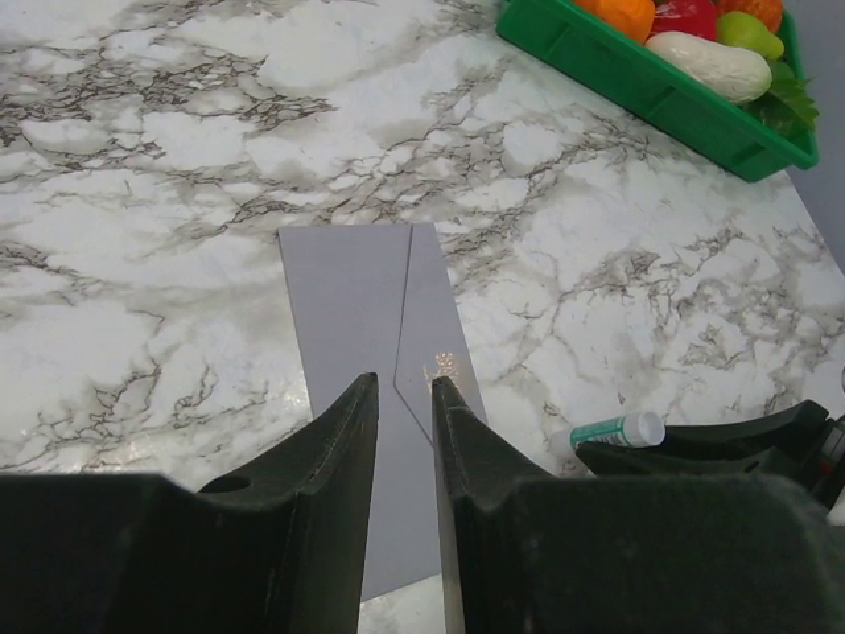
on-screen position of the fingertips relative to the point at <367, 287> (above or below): below
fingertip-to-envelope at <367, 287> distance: 19.0 cm
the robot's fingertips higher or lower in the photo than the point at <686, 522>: higher
